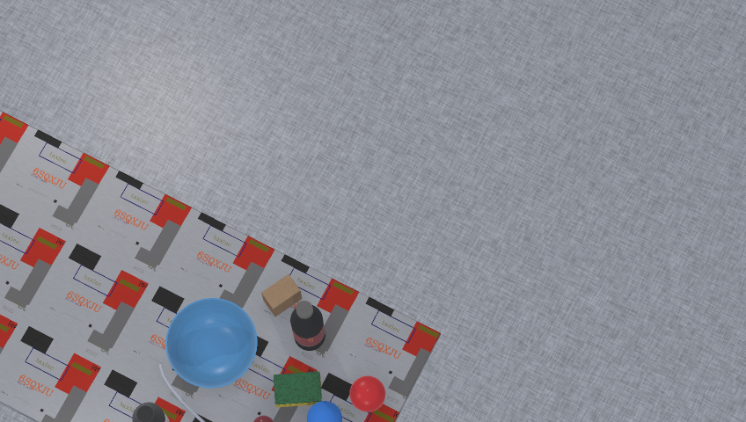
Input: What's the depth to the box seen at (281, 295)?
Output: 11.7 ft
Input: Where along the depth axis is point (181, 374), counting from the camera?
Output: 11.6 ft
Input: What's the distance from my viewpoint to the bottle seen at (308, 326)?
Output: 11.3 ft
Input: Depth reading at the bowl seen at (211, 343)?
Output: 11.9 ft
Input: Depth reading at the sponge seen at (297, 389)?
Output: 11.7 ft
